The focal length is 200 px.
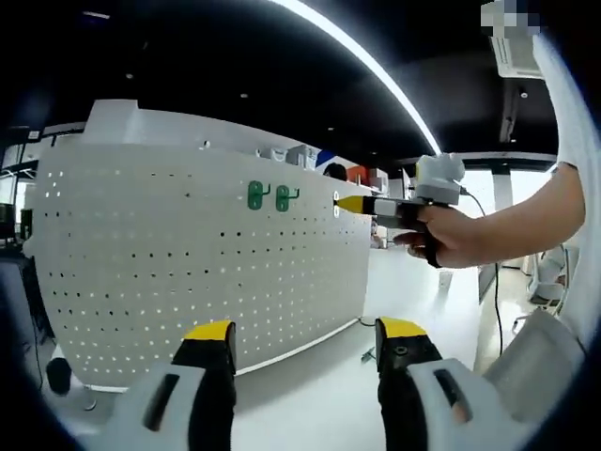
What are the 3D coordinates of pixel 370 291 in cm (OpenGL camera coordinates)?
(27.9, -25.7, -76.6)

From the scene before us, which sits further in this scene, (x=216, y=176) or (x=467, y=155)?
(x=467, y=155)

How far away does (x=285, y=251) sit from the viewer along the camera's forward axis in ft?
1.114

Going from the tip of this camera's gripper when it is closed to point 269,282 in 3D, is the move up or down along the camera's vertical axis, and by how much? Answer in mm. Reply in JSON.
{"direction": "down", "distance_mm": 37}

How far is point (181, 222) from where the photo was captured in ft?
0.735

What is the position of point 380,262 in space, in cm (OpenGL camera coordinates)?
(56.2, -23.8, -135.5)

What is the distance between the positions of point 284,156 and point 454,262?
2.920 metres

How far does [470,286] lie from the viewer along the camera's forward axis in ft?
2.239

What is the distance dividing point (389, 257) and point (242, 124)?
2.762 metres

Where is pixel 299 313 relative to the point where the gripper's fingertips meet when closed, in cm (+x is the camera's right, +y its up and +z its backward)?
(-0.6, -11.4, -24.4)

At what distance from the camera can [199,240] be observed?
24.2 cm

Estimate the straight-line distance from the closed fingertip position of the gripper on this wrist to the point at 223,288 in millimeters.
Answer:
187

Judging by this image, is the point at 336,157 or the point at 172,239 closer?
the point at 172,239

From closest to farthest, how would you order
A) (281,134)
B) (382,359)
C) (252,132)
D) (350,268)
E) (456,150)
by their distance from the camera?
(382,359)
(350,268)
(252,132)
(281,134)
(456,150)

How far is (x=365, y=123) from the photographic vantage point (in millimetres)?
3007

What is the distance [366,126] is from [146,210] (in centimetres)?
368.5

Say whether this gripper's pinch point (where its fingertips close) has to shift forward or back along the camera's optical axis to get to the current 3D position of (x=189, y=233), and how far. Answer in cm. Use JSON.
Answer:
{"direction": "forward", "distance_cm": 10.7}

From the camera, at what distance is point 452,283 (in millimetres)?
766

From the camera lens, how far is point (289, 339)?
1.167ft

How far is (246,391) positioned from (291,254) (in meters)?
0.260

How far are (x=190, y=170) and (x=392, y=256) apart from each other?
169.1cm

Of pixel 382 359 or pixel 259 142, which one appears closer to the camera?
pixel 382 359

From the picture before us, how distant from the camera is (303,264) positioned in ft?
1.209

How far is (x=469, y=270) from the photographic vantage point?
38.38 inches

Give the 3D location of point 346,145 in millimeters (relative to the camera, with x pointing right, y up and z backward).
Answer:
(868, 1716, -3723)

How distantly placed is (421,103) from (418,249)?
10.806ft

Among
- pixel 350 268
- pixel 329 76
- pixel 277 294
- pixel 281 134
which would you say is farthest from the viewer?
pixel 281 134
